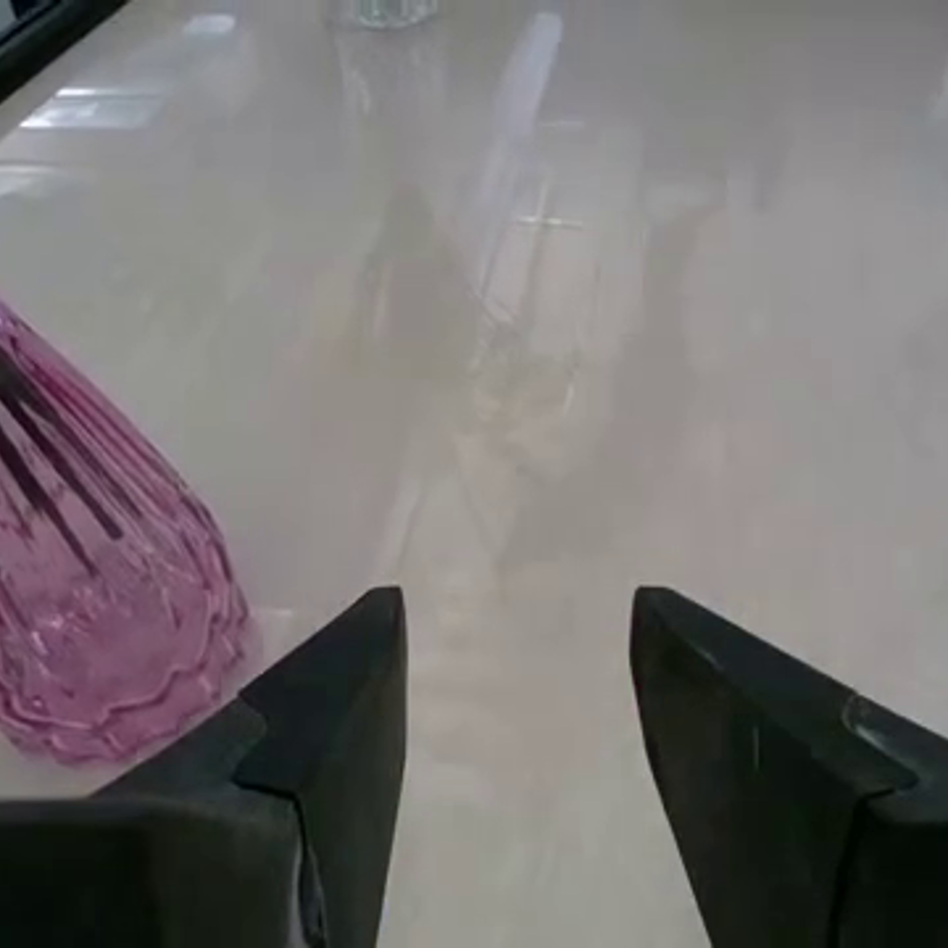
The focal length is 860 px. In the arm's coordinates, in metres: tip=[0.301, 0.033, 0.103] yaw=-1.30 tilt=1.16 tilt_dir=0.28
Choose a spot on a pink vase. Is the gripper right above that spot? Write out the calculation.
Pink vase: at (53, 538)
Going straight down, the gripper lands at: (499, 916)
Error right in the image ≈ -0.086 m
Error up in the image ≈ 0.045 m
Image right, in the arm's axes = (cos(yaw), sin(yaw)) = (cos(-1.30), sin(-1.30)) = (0.267, -0.964)
Image up, in the arm's axes = (-sin(yaw), cos(yaw)) = (0.964, 0.267)
Move = error right × image right + error up × image up = -0.086 × (0.267, -0.964) + 0.045 × (0.964, 0.267) = (0.020, 0.095) m
Target = tip + move = (0.301, 0.033) + (0.020, 0.095) = (0.321, 0.128) m
Length of the move = √(0.020² + 0.095²) = 0.097 m
Lined up (within 0.02 m)? 0.097 ≥ 0.02, so no
